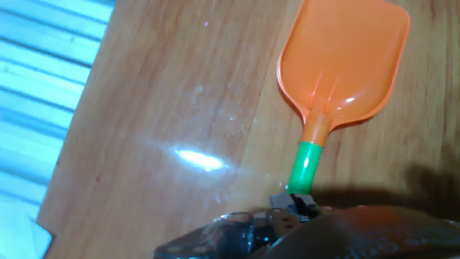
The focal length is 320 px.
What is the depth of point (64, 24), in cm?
32.1
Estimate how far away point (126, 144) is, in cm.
29.4
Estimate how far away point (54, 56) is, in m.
0.315
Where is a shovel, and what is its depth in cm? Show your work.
Pixel: (339, 60)
Endpoints: (278, 80), (380, 109)
Apparent size = √((380 - 278)² + (109 - 80)²) = 106 px
Real size ≈ 8.8 cm
Depth = focal length · real size / apparent size = 320 · 8.8 / 106 = 26.6 cm
